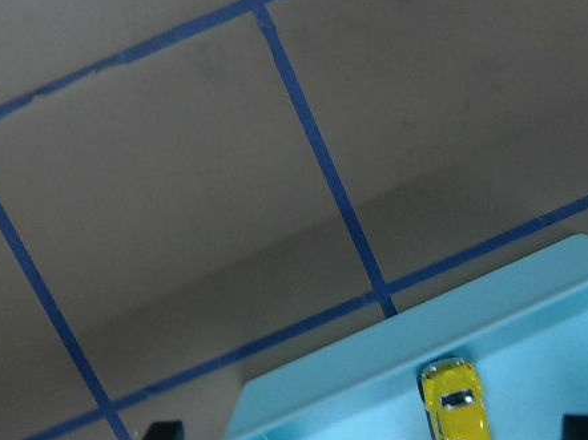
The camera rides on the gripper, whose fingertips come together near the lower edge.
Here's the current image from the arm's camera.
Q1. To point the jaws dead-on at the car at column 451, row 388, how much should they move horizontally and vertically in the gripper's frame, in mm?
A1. 85 millimeters to the right and 109 millimeters down.

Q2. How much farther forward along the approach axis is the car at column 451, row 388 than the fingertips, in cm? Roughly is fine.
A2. 30 centimeters.

